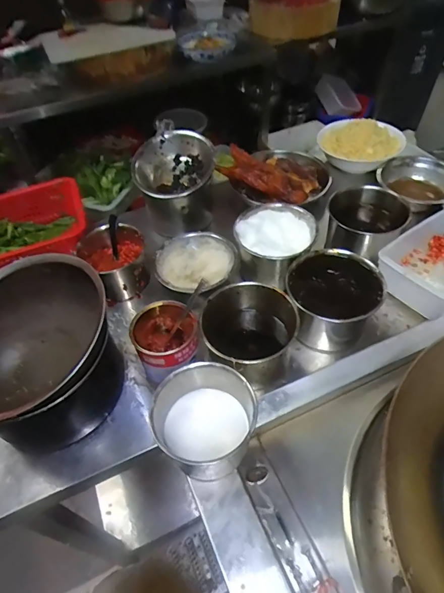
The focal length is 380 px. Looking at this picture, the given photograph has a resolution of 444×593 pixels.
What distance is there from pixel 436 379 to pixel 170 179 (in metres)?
0.61

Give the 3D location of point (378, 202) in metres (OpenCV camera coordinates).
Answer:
(0.302, -0.181, 0.741)

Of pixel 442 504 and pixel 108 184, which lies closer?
pixel 442 504

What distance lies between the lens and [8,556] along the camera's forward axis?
122.5 cm

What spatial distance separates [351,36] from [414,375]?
5.993 ft

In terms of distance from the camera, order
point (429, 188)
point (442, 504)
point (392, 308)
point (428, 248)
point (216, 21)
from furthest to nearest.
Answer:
point (216, 21) → point (429, 188) → point (428, 248) → point (392, 308) → point (442, 504)

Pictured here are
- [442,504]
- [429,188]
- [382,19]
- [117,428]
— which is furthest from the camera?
[382,19]

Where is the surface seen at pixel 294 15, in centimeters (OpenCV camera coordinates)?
(26.7, -103.6, 141.5)

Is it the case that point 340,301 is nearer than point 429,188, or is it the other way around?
point 340,301

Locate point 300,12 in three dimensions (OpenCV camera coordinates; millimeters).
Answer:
(291, -1044, 1413)

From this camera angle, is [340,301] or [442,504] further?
[340,301]

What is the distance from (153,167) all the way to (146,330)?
368mm

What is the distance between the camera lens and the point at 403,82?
1870 millimetres

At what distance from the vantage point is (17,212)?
2.584 feet

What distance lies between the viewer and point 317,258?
67.1cm

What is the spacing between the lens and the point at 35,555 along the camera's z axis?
4.081ft

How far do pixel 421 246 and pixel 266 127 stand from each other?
109.7 centimetres

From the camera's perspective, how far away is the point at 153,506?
1011mm

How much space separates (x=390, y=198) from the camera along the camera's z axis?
714mm

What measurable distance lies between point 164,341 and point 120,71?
105.2 cm

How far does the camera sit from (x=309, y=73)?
1.90 meters

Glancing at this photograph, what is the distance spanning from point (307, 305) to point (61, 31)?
1.12 metres

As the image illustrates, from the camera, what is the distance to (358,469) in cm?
56.8
